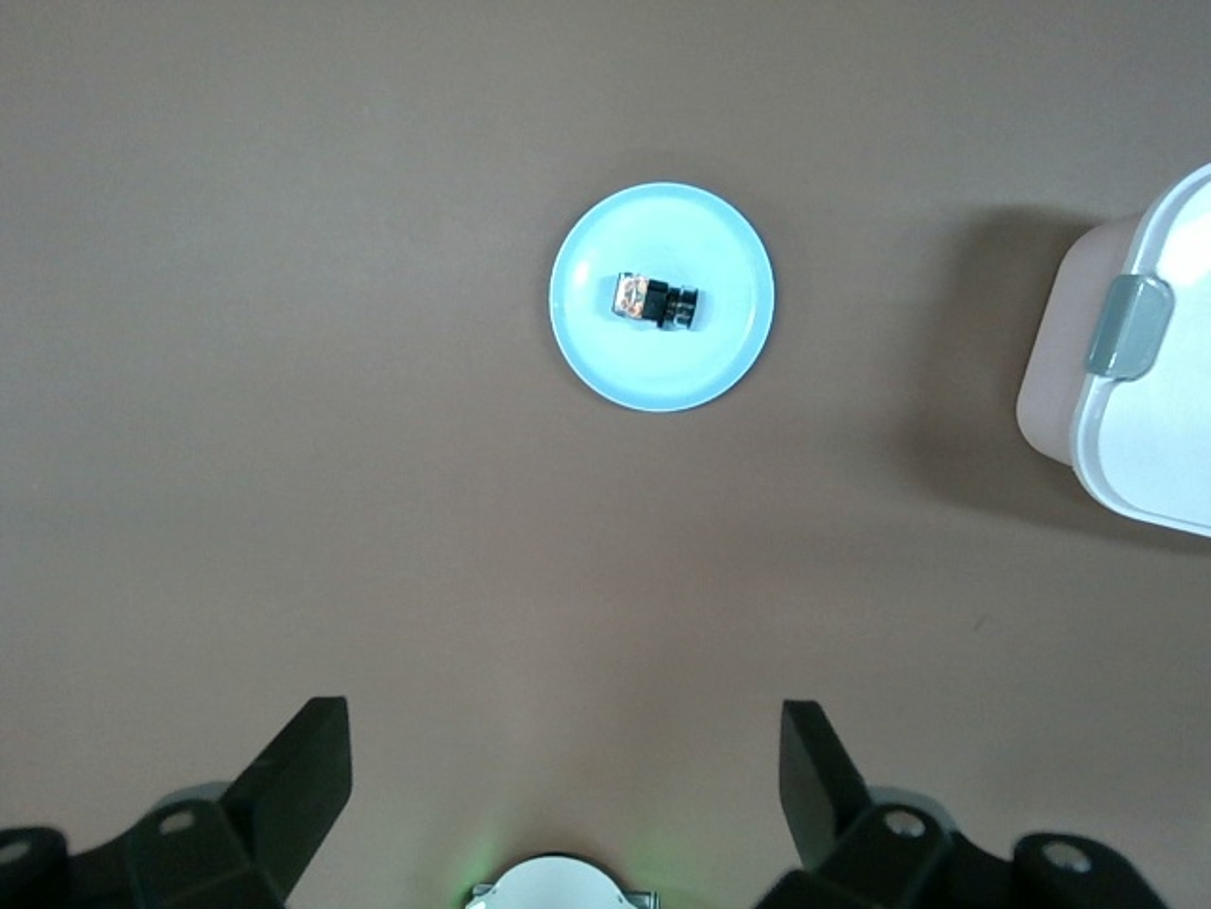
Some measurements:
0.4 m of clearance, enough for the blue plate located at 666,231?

yes

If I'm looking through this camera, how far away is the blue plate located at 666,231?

roughly 60.6 cm

